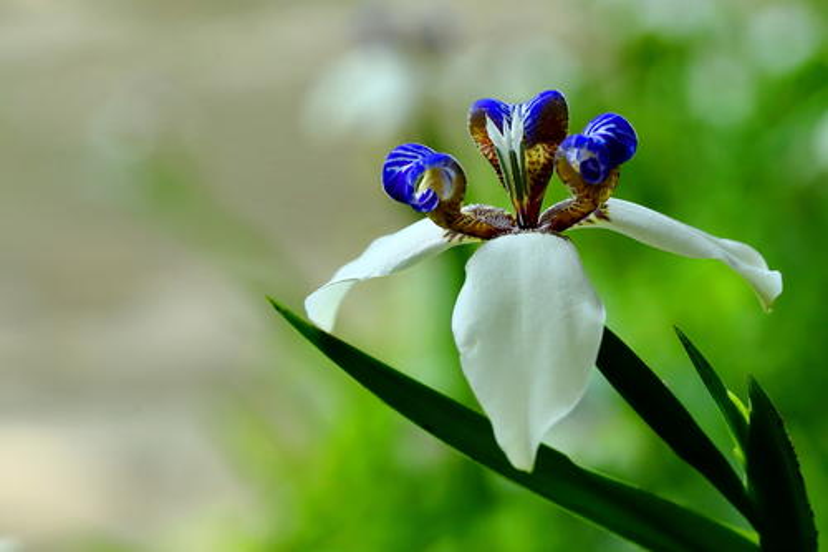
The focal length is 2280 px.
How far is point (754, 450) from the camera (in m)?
0.406
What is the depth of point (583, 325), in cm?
39.4
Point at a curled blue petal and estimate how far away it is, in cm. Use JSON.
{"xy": [414, 173], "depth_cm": 45.1}
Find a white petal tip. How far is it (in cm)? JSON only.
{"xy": [527, 337], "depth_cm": 39.7}
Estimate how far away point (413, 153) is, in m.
0.460
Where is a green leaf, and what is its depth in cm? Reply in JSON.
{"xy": [669, 420], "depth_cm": 41.4}
